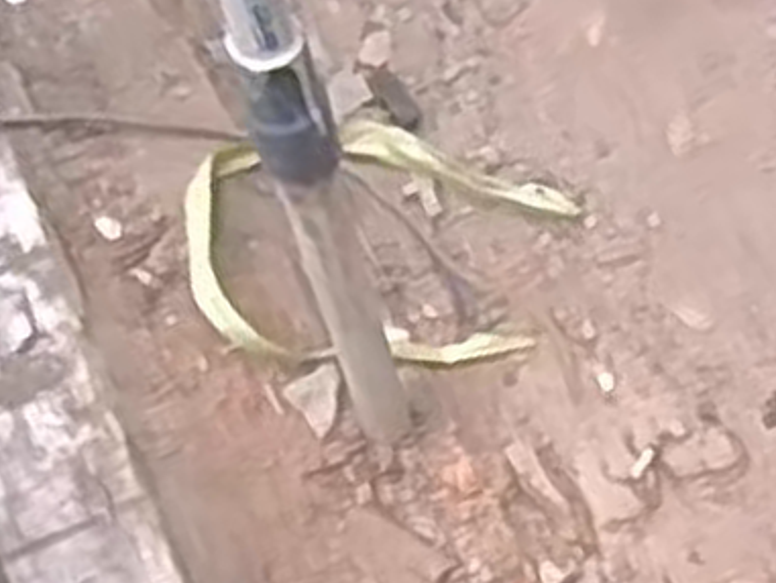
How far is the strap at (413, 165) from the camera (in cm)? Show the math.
Opposite edges: (183, 214), (583, 214)
Physical span ~ 23.0 cm
Span in the image = 583 - 183 = 400 px
Focal length ~ 1580 px
Distance = focal length * physical span / span in the image = 1580 * 23.0 / 400 = 90.8 cm
